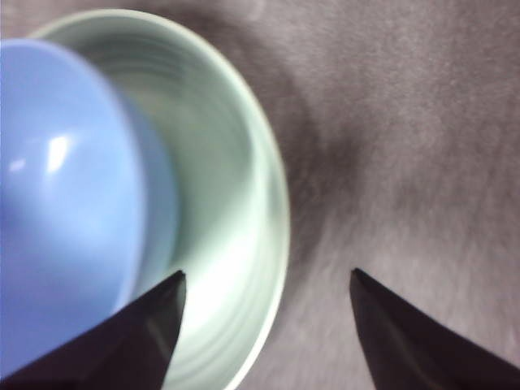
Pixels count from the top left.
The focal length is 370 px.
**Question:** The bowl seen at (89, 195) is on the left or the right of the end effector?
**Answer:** Left

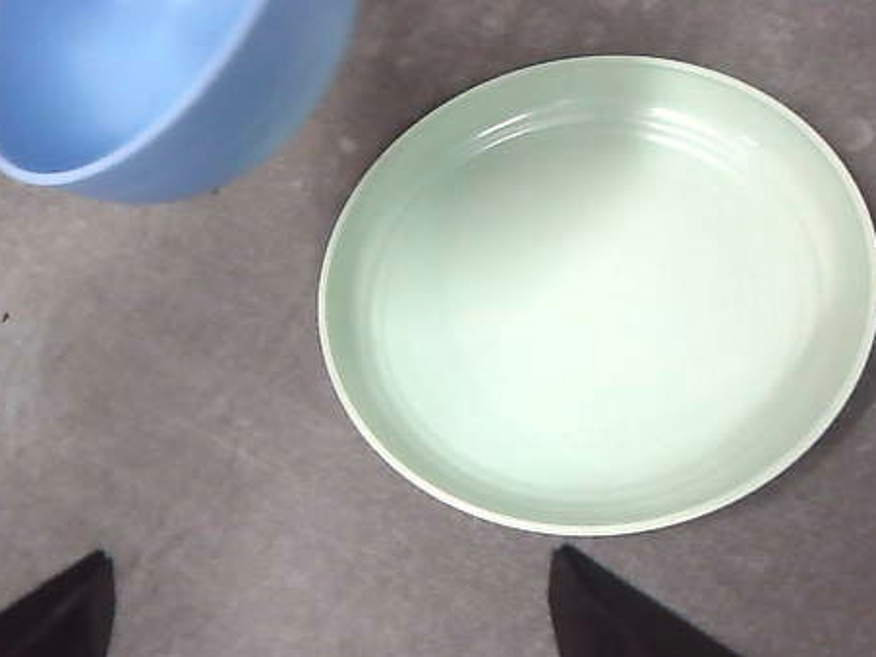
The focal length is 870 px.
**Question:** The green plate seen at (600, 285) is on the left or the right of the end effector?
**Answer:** Right

